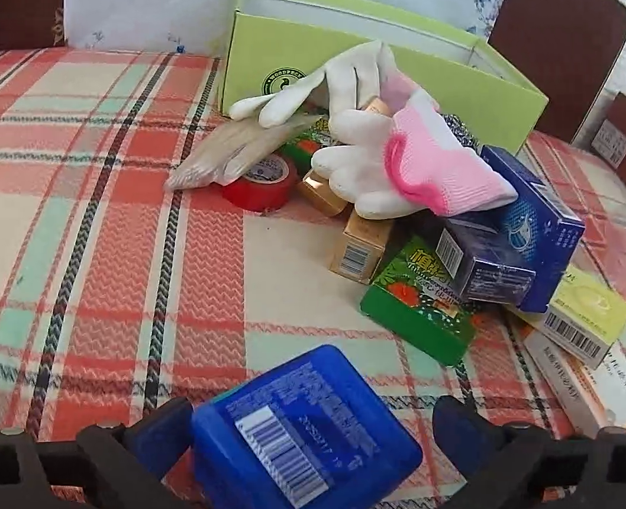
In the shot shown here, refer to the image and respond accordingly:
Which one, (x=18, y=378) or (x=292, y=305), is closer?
(x=18, y=378)

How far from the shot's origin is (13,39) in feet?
1.238

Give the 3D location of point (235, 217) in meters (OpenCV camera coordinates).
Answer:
(-0.046, -0.022, 0.259)

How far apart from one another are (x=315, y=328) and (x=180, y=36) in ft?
1.240

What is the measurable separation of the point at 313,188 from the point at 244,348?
0.109m

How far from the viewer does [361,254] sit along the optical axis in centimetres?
23.5

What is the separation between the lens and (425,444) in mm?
182

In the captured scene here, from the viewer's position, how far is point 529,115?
35.5 cm

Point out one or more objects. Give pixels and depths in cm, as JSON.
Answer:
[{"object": "blue case", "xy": [307, 433], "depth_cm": 11.9}, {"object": "plaid cloth", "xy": [23, 190], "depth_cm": 23.0}]

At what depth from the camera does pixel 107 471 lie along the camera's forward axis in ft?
0.233

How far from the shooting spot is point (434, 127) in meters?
0.243

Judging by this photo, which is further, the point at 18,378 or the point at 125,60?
the point at 125,60

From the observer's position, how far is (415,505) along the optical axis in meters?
0.159

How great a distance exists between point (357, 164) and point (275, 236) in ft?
0.207

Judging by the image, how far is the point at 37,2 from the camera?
35.5 centimetres

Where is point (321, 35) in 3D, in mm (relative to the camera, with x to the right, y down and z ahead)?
(6, -159, 290)

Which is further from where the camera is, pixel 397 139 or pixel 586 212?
pixel 586 212

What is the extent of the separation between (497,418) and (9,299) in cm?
25.6
